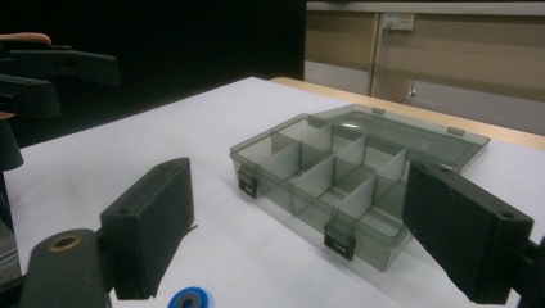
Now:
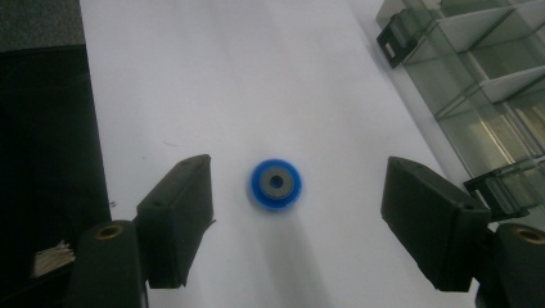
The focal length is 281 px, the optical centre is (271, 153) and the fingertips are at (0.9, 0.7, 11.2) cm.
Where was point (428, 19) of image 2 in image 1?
[254, 166]
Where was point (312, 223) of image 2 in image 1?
out of view
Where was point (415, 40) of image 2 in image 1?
[255, 178]
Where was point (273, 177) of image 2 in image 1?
[186, 300]
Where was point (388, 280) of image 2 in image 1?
out of view
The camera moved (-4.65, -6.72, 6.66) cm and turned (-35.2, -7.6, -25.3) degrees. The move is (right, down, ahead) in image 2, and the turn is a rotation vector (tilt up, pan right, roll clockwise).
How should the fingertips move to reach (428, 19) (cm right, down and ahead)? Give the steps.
Same point in image 1: (254, 166)
Lens distortion: small
Without the rotation = (254, 166) rotated by (35.2, 7.6, 25.3) degrees = (331, -21)
Disparity in x = 331 − 428 = -97 px
Pixels from centre = 331 − 271 = 60 px
Depth = (focal length × move right − pixels from centre × move ahead) / disparity = (281 × (-4.65) − 60 × 6.66) / (-97) = (-1306.65 − 399.6) / (-97) = -1706.25 / (-97) = 17.6 cm
Right of the camera = (x − centre x) × depth / focal length = (428 − 271) × 17.6 / 281 = 9.8 cm
Down from the camera = (y − centre y) × depth / focal length = (19 − 153) × 17.6 / 281 = -8.4 cm
From the fingertips = (right, down, depth) − fingertips = (9.8, -8.4, 17.6) − (0.9, 0.7, 11.2) = (8.9, -9.1, 6.4) cm
Is that point where the fingertips would close? no
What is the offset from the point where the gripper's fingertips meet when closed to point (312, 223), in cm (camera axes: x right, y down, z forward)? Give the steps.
Same point in image 1: out of view, so can't triangulate
Estimated depth ≈ 15.6 cm
Right of the camera = (x − centre x) × depth / focal length = (312 − 271) × 15.6 / 281 = 2.3 cm
Down from the camera = (y − centre y) × depth / focal length = (223 − 153) × 15.6 / 281 = 3.9 cm
From the fingertips = (right, down, depth) − fingertips = (2.3, 3.9, 15.6) − (0.9, 0.7, 11.2) = (1.4, 3.2, 4.4) cm
Is that point where the fingertips would close? no
